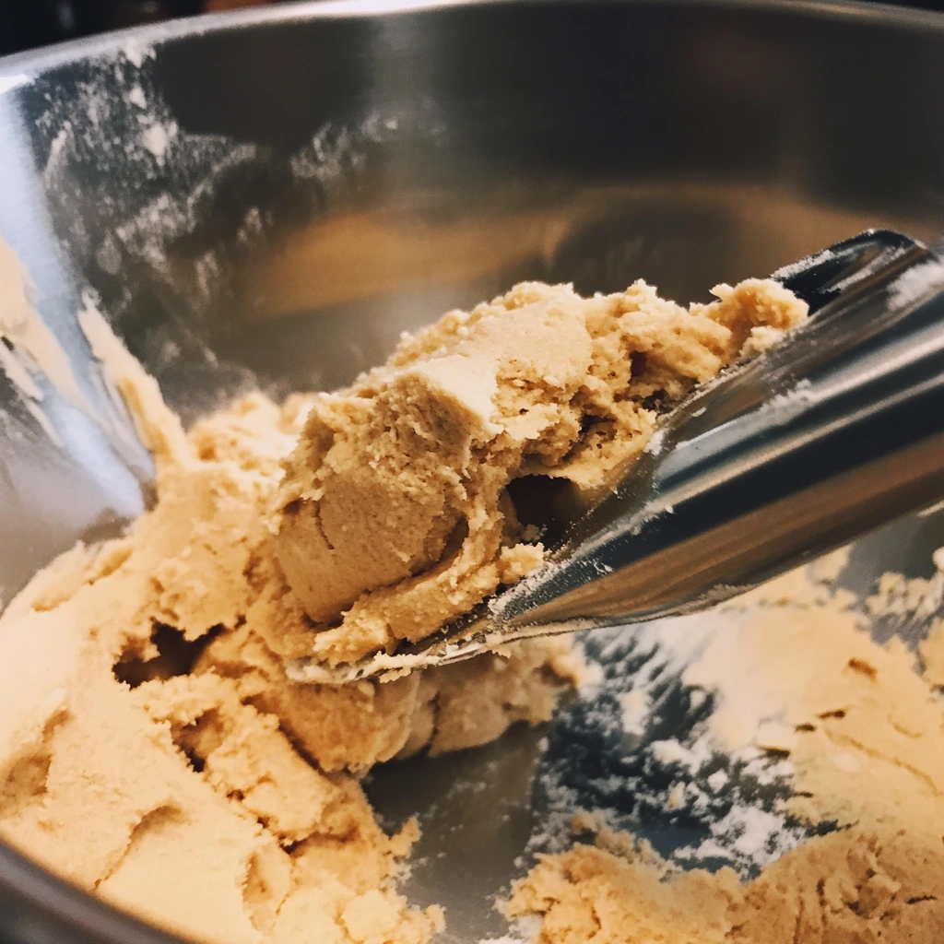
Taking depth into account, what's the distance between pixel (76, 678) and the pale beige dough at (479, 434)?
1. 102 millimetres
2. 172 millimetres
3. 60 millimetres
1
What is the distance between the camera and the pale beige dough at (479, 434)?
1. 684 millimetres
2. 245 millimetres
3. 409 millimetres
2
Which of the two, pixel (76, 678) or pixel (935, 406), is further from the camera?
1. pixel (76, 678)
2. pixel (935, 406)
1
